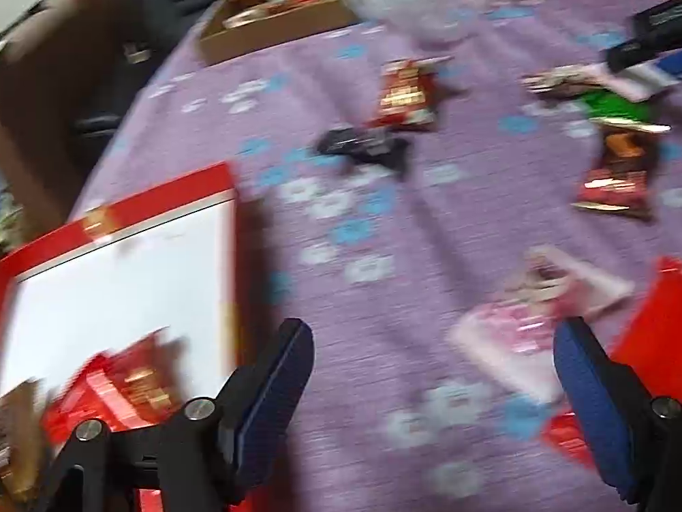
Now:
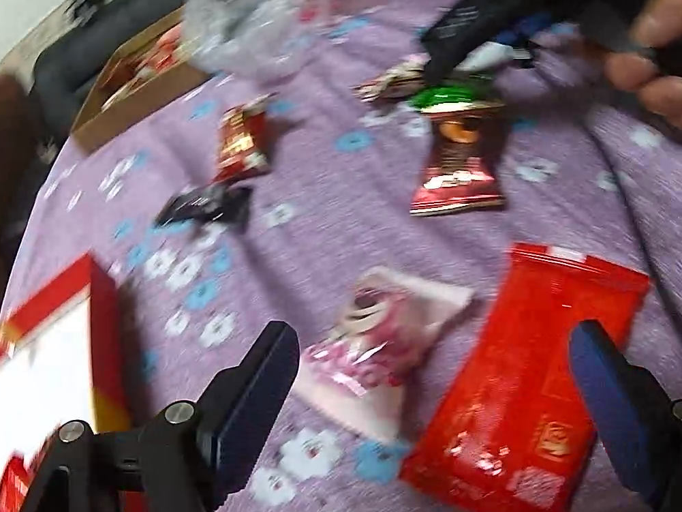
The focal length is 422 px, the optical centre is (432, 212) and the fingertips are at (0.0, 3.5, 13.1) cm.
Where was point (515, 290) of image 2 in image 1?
[659, 295]
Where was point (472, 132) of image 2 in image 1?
[635, 148]
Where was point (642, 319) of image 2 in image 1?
out of view
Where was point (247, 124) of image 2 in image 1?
[420, 80]
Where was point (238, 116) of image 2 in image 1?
[412, 70]
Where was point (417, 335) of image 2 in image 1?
[582, 314]
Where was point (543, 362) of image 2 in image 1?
[671, 362]
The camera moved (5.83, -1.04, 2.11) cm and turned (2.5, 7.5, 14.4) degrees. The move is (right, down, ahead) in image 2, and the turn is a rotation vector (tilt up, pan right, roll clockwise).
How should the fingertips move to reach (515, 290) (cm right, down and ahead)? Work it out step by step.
Match in image 1: (659, 295)
Lens distortion: too large to triangulate
Depth by eye ≈ 16.8 cm
Right of the camera = (x - centre x) * depth / focal length = (515 - 432) * 16.8 / 422 = 3.3 cm
Down from the camera = (y - centre y) * depth / focal length = (290 - 212) * 16.8 / 422 = 3.1 cm
From the fingertips = (right, down, depth) - fingertips = (3.3, 3.1, 16.8) - (0.0, 3.5, 13.1) = (3.3, -0.4, 3.7) cm
Between the fingers? no
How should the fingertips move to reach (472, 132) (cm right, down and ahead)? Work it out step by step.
Match in image 1: (635, 148)
Lens distortion: too large to triangulate
Depth by eye ≈ 23.3 cm
Right of the camera = (x - centre x) * depth / focal length = (472 - 432) * 23.3 / 422 = 2.2 cm
Down from the camera = (y - centre y) * depth / focal length = (132 - 212) * 23.3 / 422 = -4.4 cm
From the fingertips = (right, down, depth) - fingertips = (2.2, -4.4, 23.3) - (0.0, 3.5, 13.1) = (2.2, -7.9, 10.2) cm
Between the fingers? no
